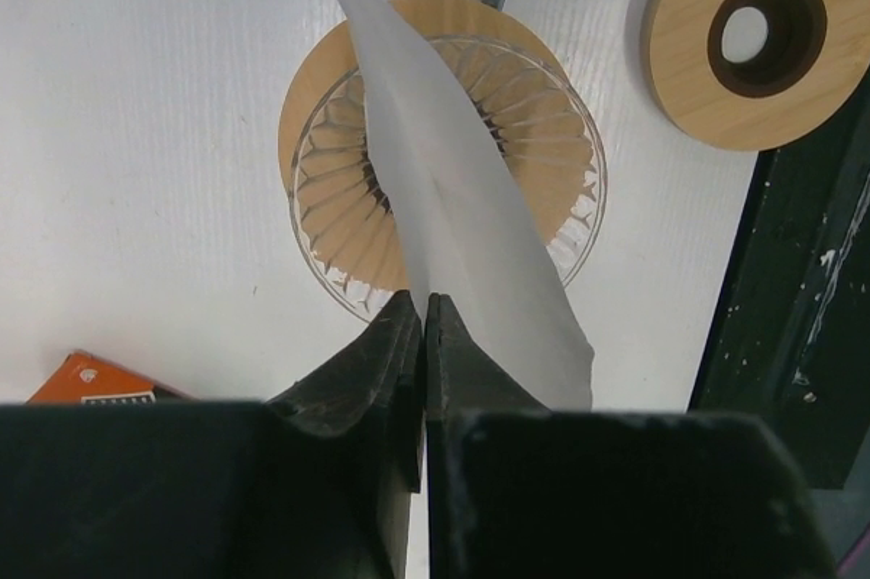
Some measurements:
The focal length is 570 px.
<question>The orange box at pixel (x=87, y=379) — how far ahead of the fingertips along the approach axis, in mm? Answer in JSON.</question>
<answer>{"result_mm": 67}</answer>
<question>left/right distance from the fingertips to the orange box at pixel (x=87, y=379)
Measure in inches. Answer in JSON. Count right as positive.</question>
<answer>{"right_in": -8.7}</answer>
